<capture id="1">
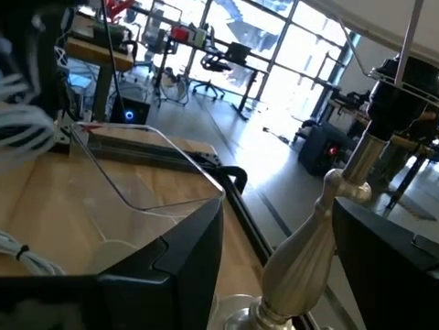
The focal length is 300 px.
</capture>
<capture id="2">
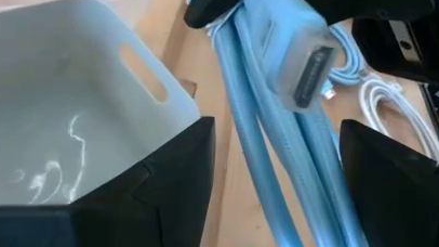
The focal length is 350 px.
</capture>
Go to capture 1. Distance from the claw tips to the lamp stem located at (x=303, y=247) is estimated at 166 millimeters.
